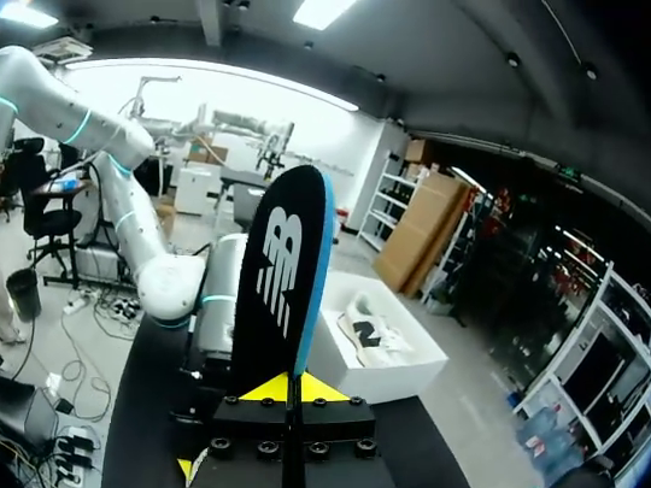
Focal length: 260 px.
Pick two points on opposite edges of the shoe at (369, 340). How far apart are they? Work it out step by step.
Actual size ≈ 11.4 cm
Edges: (357, 351), (388, 324)
Size in pixels = √((388 - 357)² + (351 - 324)²) = 41 px
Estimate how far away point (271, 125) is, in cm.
130.9
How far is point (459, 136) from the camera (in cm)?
306.3
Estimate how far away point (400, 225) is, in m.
3.49
